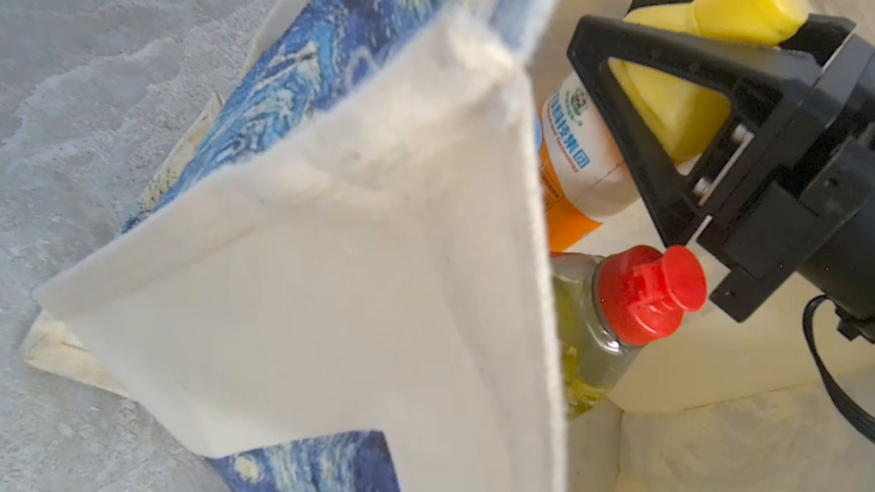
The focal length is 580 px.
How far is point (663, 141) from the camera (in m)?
0.20
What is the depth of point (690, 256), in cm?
18.4
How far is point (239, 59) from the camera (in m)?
0.33
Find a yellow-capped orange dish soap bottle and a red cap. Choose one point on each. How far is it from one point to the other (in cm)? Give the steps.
Yellow-capped orange dish soap bottle: at (752, 8), depth ≈ 17.8 cm
Red cap: at (649, 286), depth ≈ 17.8 cm
Offset in the image plane ≈ 8.7 cm
Depth offset = 17.8 − 17.8 = 0.0 cm
Distance = √(offset in the image plane² + depth offset²) = √(8.7² + 0.0²) = 8.7 cm
